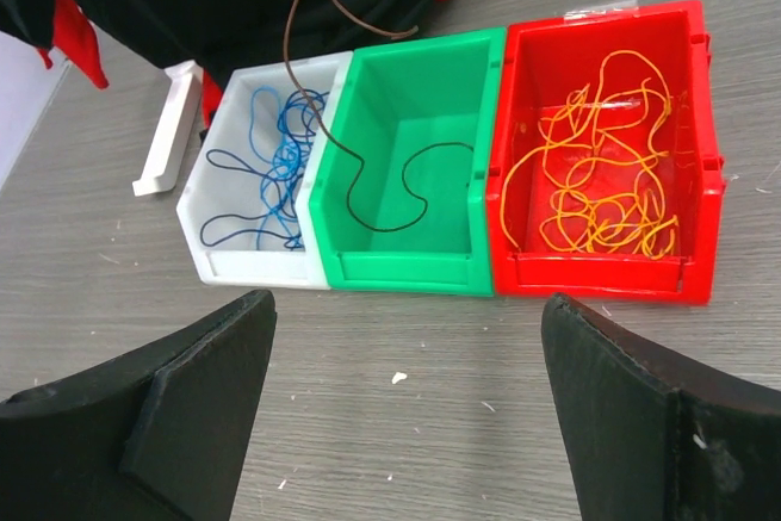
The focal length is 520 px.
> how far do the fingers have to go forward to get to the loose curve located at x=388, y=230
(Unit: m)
~0.184 meters
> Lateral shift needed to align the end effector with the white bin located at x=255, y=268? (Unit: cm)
left: 11.7 centimeters
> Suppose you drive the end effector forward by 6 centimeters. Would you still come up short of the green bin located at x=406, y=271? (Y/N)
Y
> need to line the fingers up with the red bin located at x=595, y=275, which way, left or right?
right
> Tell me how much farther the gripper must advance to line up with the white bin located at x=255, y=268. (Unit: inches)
~6.0 inches
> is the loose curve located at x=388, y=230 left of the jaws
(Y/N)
Y
